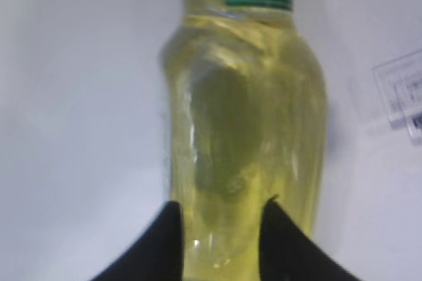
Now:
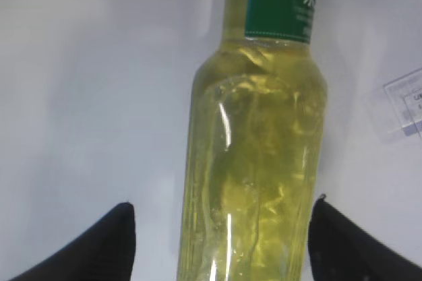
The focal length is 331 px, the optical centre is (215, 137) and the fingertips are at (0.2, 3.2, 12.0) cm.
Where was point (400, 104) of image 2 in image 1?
[389, 92]
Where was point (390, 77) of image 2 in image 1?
[381, 60]
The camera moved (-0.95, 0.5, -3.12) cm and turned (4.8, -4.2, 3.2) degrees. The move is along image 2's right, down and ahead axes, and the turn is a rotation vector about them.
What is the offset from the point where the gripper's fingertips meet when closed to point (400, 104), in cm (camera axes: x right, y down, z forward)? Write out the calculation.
Same point in image 1: (389, 92)
Lens distortion: small
Corrected for the turn = (389, 92) rotated by (-4.8, 4.2, -3.2) degrees = (417, 108)
Disparity in x = 417 - 400 = 17 px
Pixels from centre = 417 - 215 = 202 px
Depth = (focal length * move right - pixels from centre * move ahead) / disparity = (331 * (-0.95) - 202 * (-3.12)) / 17 = (-314.45 - (-630.24)) / 17 = 315.79 / 17 = 18.6 cm
Right of the camera = (x - centre x) * depth / focal length = (400 - 215) * 18.6 / 331 = 10.4 cm
Down from the camera = (y - centre y) * depth / focal length = (104 - 137) * 18.6 / 331 = -1.9 cm
From the fingertips = (right, down, depth) - fingertips = (10.4, -1.9, 18.6) - (0.2, 3.2, 12.0) = (10.2, -5.1, 6.6) cm
Would closing now pinch that exact spot? no
